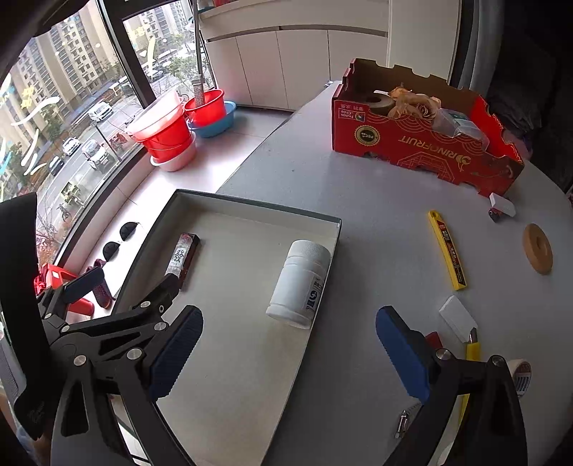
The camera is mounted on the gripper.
**Question:** Identify whichever of the point at (284,332) and the point at (370,64) lies farther from the camera.
**Answer:** The point at (370,64).

**Question:** Compare the depth of the point at (371,307) and the point at (132,165). Which is farther?
**Answer:** The point at (132,165).

**Question:** What depth does the camera see the point at (217,253) at? A rough figure will do. Don't use digits.
**Answer:** Twenty-four centimetres.

**Question:** What's the depth to the point at (342,298)? A rough figure will do. Don't use digits.
**Answer:** Twenty centimetres.

**Question:** What's the camera's distance to the point at (404,148)? A rough figure will do. Don't use digits.
**Answer:** Twenty-four centimetres.

**Question:** how far is the point at (370,64) from the point at (342,298) in real life
A rough figure will do. Don't use digits.
**Answer:** Forty-five centimetres.

